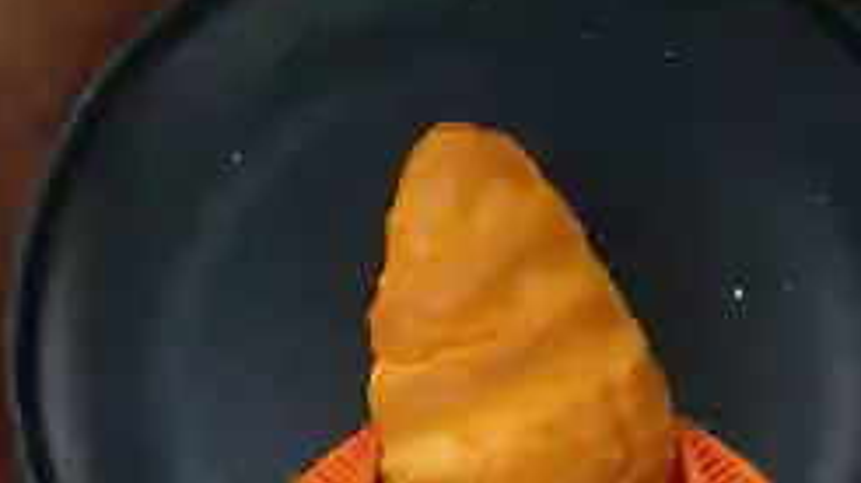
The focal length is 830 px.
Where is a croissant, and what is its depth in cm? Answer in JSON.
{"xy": [516, 435], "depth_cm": 16.2}
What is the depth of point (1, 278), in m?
0.225
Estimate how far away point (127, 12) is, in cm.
20.8
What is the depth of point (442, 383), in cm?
16.4
